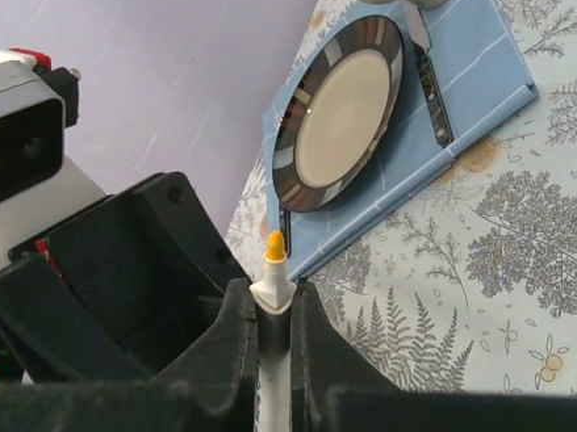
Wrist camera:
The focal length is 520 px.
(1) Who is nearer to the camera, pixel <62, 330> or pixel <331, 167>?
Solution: pixel <62, 330>
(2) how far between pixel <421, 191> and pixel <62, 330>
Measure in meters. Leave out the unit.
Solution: 0.336
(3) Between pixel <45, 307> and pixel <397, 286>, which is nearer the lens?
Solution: pixel <45, 307>
